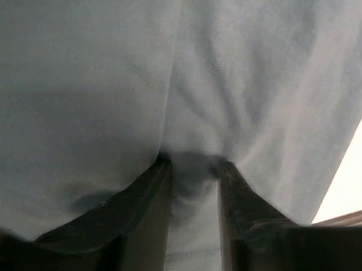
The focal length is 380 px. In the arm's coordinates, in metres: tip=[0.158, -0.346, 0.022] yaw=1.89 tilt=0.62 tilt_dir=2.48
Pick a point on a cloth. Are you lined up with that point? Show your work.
Cloth: at (271, 37)
Spot straight below the gripper: (187, 163)
Error right in the picture ≈ 0.038 m
Error up in the picture ≈ 0.047 m
Picture right, in the arm's axes = (cos(yaw), sin(yaw)) = (cos(1.89), sin(1.89)) = (-0.314, 0.949)
Picture up, in the arm's axes = (-sin(yaw), cos(yaw)) = (-0.949, -0.314)
Move = error right × picture right + error up × picture up = 0.038 × (-0.314, 0.949) + 0.047 × (-0.949, -0.314) = (-0.057, 0.021) m
Goal = tip + move = (0.158, -0.346) + (-0.057, 0.021) = (0.101, -0.325) m
Length of the move = √((-0.057)² + 0.021²) = 0.061 m
Lined up (within 0.02 m)? 0.061 ≥ 0.02, so no
